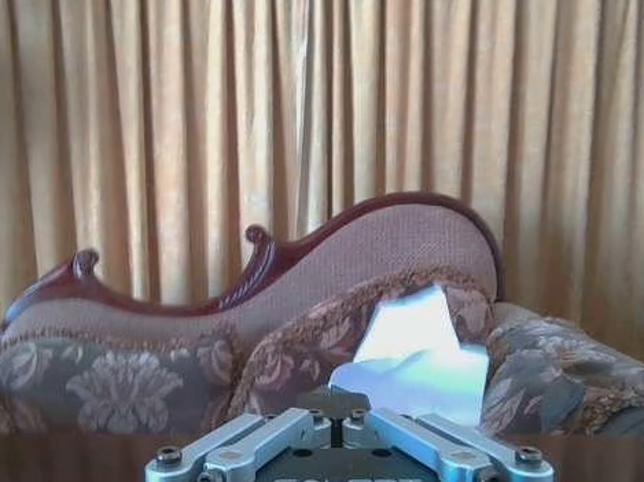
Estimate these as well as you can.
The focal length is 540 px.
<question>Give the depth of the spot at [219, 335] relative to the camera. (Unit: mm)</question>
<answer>about 1577 mm</answer>
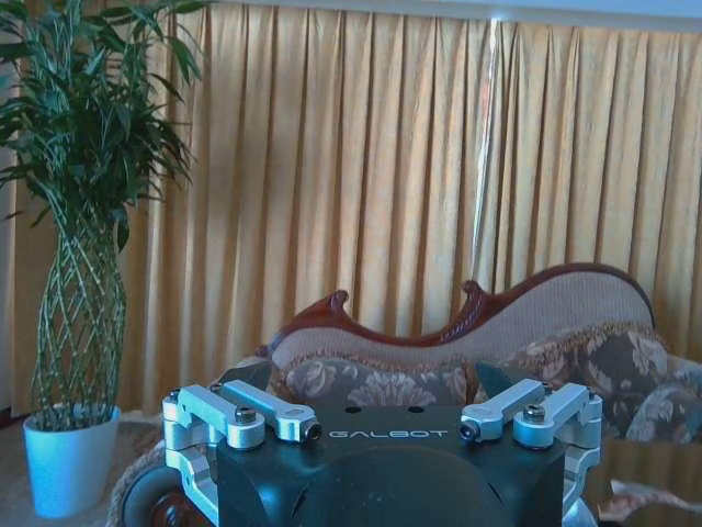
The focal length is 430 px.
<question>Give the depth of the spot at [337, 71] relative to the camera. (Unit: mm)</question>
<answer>about 2345 mm</answer>
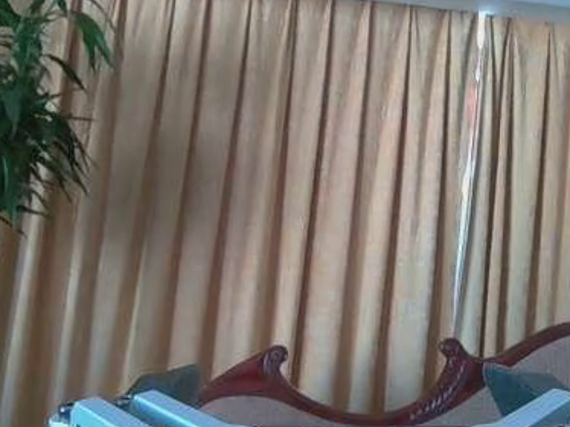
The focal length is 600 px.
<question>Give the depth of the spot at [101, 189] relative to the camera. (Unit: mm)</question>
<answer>about 2513 mm</answer>
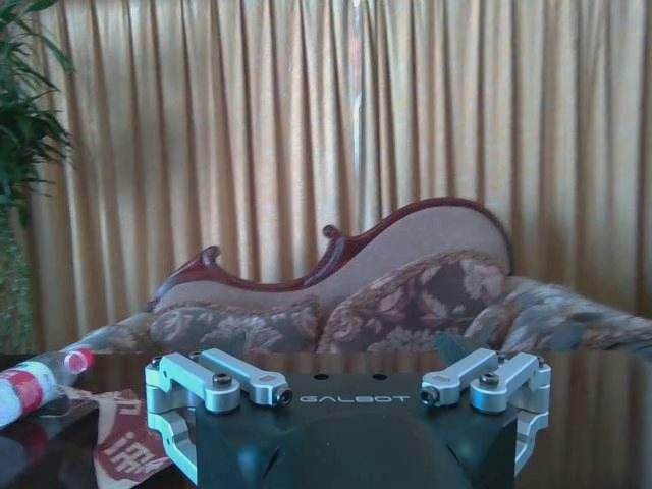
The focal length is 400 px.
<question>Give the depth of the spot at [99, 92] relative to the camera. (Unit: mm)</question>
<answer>about 2382 mm</answer>
